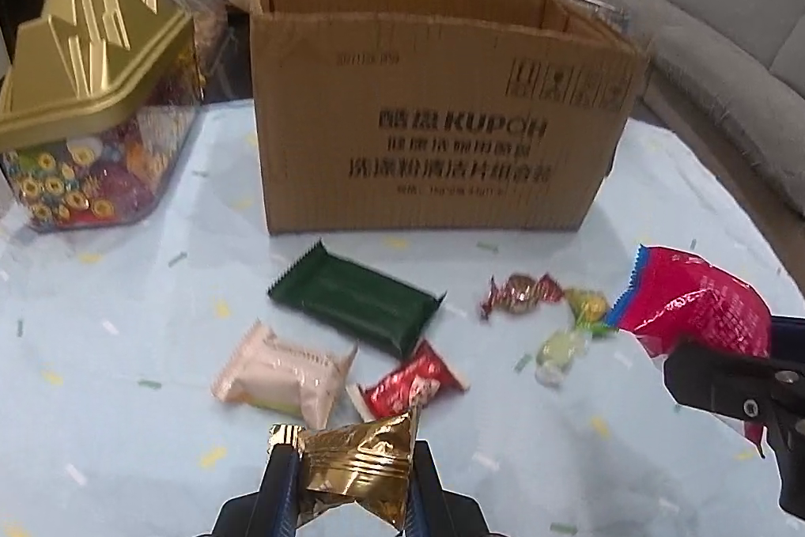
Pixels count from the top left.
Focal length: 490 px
If the robot must leave behind whichever item appears nearer the bottom of the photo, which of the dark green packet located at (343, 293) or the red candy located at (413, 383) does it take? -> the dark green packet
Is it a mistake to think the cardboard box located at (413, 97) is smaller in real life than the dark green packet located at (343, 293)? -> yes
